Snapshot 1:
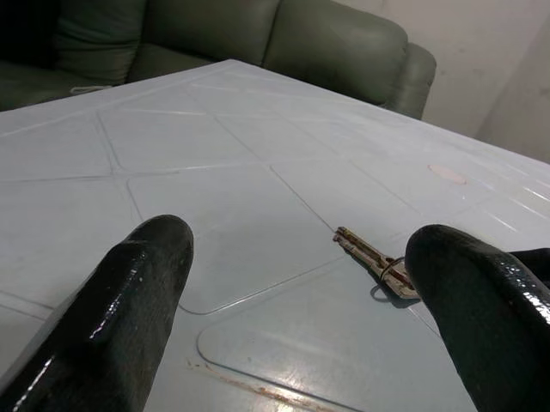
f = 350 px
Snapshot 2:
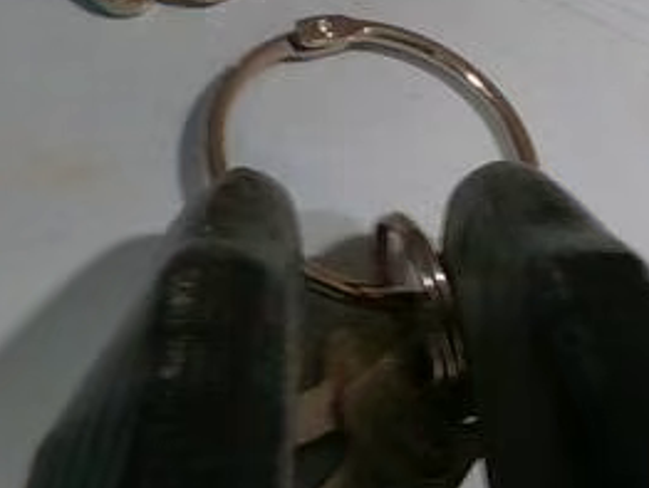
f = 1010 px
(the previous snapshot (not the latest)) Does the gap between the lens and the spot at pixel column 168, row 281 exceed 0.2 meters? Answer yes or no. No.
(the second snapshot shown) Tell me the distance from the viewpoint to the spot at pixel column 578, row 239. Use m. Around 0.084 meters.
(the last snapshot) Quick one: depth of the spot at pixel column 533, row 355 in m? About 0.075 meters from the camera.
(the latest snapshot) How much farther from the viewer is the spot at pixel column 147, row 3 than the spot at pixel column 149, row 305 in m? Just about 0.050 meters.
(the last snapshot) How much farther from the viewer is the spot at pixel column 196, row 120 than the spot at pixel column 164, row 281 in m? Close to 0.043 meters.
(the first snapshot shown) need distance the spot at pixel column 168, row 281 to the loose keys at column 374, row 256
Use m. Around 0.153 meters, point to point.
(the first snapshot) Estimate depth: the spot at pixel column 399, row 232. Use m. The depth is 0.259 meters.
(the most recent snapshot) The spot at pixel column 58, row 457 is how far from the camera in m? The spot at pixel column 58, row 457 sits about 0.076 meters away.
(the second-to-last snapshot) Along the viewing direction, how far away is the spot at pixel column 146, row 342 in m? The spot at pixel column 146, row 342 sits about 0.071 meters away.
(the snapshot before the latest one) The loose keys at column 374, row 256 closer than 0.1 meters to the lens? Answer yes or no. No.
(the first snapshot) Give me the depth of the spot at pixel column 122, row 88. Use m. Roughly 0.366 meters from the viewpoint.
